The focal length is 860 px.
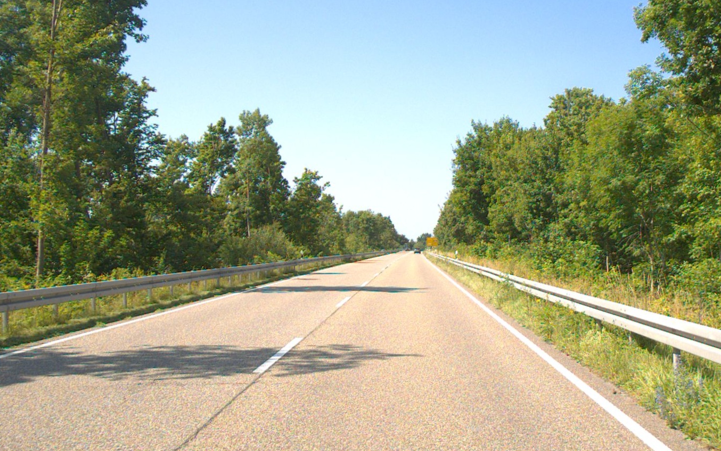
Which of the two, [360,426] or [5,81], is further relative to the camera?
[5,81]

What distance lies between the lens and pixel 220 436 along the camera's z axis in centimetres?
705

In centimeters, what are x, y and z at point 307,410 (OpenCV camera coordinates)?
(-49, 166, 814)

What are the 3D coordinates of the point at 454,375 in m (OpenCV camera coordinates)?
(1.13, 1.72, 10.28)

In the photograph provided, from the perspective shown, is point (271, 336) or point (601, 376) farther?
point (271, 336)

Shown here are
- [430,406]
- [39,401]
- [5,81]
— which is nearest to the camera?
[430,406]

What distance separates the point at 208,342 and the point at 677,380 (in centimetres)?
815

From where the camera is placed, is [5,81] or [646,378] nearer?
[646,378]

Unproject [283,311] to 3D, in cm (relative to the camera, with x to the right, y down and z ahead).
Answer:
(-182, 196, 2070)

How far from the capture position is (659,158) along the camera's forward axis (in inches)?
1115

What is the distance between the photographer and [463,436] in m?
6.94

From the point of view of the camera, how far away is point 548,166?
4251 centimetres

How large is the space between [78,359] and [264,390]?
3.83 m

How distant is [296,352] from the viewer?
41.4 feet

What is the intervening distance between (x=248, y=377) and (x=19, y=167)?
2838 cm

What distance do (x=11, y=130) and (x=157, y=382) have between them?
3286 centimetres

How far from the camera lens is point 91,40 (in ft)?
98.6

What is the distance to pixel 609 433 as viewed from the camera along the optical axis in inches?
273

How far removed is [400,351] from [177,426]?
568 centimetres

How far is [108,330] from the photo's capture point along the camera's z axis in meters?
16.2

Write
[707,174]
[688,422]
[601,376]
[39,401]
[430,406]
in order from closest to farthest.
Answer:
[688,422]
[430,406]
[39,401]
[601,376]
[707,174]

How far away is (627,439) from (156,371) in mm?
6182

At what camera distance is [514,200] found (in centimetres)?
5161
